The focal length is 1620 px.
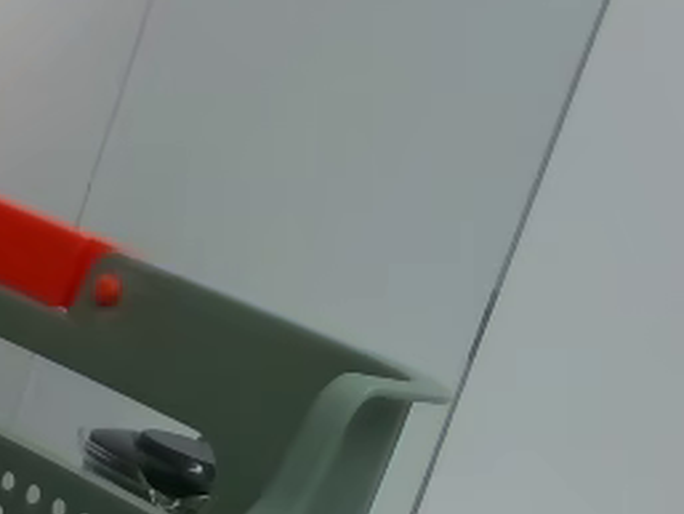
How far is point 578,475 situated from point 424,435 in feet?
0.306

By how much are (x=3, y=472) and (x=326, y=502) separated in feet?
0.479

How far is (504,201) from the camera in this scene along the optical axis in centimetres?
94.8

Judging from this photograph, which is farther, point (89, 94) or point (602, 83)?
point (602, 83)

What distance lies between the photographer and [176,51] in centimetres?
66.9

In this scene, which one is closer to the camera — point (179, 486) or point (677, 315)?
point (179, 486)

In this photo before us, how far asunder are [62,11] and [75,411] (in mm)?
177

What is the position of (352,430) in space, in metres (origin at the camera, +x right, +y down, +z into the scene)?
(0.002, 0.036, 0.335)

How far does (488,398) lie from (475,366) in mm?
21

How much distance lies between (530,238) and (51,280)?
21.35 inches

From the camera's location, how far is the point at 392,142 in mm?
828

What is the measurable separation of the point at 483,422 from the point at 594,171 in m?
0.160

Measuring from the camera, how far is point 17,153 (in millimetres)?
609

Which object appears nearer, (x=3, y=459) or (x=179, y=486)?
(x=3, y=459)

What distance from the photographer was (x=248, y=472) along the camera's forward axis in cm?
41.5

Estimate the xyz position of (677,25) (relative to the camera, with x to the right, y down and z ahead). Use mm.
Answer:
(187, -129, 944)

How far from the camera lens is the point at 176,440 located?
23.34 inches

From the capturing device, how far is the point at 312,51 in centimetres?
74.7

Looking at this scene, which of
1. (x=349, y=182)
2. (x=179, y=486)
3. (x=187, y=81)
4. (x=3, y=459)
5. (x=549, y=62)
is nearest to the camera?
(x=3, y=459)

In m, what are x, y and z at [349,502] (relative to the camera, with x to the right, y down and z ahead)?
(0.002, 0.054, 0.354)

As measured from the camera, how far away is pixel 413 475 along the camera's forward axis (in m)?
0.969

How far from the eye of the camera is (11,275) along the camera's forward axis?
0.468m

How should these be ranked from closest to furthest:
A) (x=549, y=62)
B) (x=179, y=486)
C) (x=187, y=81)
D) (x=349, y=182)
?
(x=179, y=486), (x=187, y=81), (x=349, y=182), (x=549, y=62)
